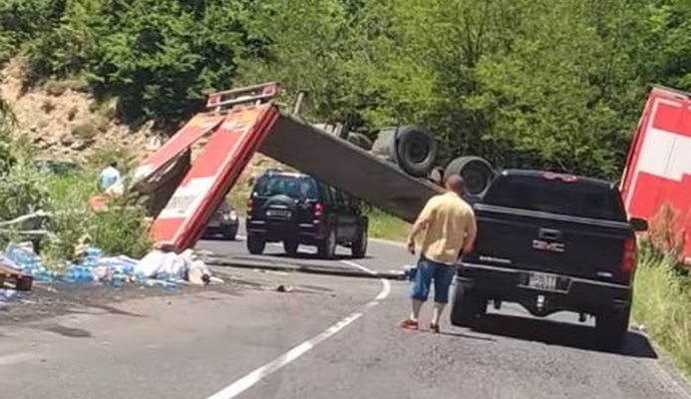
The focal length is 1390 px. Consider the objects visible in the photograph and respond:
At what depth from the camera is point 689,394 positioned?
513 inches

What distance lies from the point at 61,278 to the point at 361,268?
1117 cm

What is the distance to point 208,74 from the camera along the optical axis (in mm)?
60812

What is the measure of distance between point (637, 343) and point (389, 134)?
1075 cm

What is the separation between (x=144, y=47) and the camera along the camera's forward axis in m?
61.4

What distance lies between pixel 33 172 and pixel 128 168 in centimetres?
369

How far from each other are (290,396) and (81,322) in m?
4.67

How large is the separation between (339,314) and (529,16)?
33.6 metres

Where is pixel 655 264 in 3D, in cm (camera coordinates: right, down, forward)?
(523, 110, 2353)

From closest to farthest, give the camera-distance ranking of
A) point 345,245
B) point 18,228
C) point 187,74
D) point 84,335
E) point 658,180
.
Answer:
point 84,335
point 18,228
point 658,180
point 345,245
point 187,74

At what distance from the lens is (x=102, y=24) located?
62938 mm

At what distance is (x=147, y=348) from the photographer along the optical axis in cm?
1341

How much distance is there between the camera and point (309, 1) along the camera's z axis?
2340 inches

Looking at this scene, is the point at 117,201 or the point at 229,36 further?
the point at 229,36

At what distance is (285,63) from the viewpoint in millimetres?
58000

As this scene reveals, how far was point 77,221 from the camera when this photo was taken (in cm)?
2003

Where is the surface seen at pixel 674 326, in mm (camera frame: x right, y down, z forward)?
(4255, 1644, 18031)

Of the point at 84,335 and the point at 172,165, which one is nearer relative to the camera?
the point at 84,335

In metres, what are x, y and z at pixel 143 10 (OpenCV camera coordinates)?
(-9.05, -8.45, 62.34)

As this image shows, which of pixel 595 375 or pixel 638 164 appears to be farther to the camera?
pixel 638 164

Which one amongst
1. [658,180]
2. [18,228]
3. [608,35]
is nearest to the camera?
[18,228]

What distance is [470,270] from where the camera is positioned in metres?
17.1

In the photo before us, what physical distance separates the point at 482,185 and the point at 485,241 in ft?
37.8
